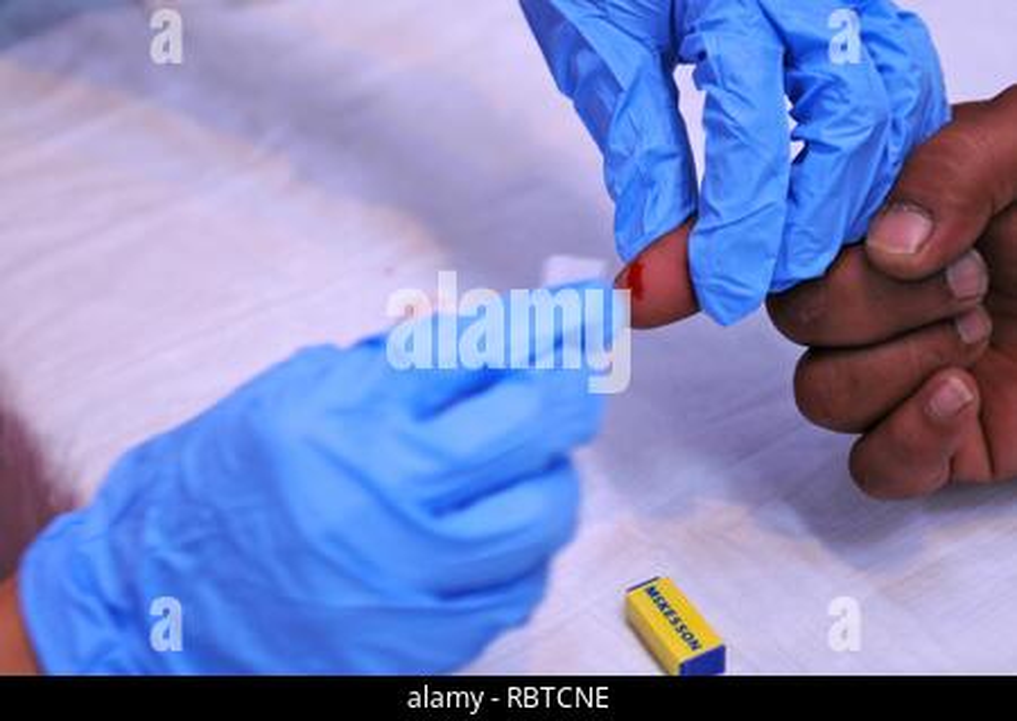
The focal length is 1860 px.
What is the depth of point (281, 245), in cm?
57.2
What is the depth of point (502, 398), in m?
0.392
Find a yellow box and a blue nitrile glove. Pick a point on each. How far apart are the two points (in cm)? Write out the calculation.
Yellow box: pixel (674, 629), depth ≈ 45.8 cm
Blue nitrile glove: pixel (322, 523), depth ≈ 38.7 cm
Difference in the image plane ≈ 8.6 cm
Depth difference = 45.8 - 38.7 = 7.1 cm
Total distance = sqrt(difference in the image plane^2 + depth difference^2) = sqrt(8.6^2 + 7.1^2) = 11.2 cm
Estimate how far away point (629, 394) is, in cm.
52.9
